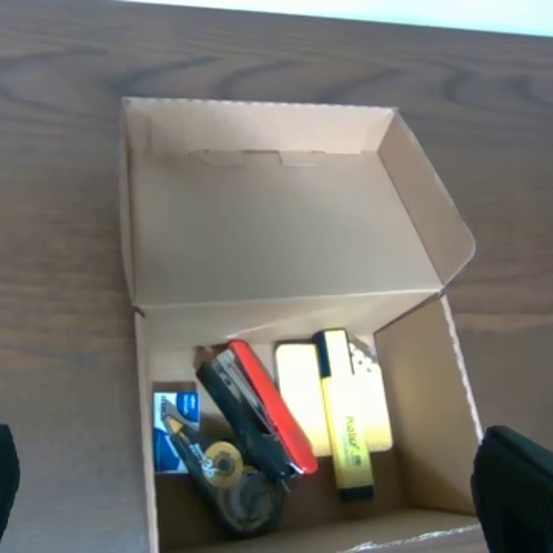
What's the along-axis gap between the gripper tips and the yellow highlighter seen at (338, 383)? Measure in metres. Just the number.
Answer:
0.211
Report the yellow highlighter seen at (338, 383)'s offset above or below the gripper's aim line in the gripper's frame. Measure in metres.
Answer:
0.149 down
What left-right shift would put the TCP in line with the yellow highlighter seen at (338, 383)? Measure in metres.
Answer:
0.068 to the right
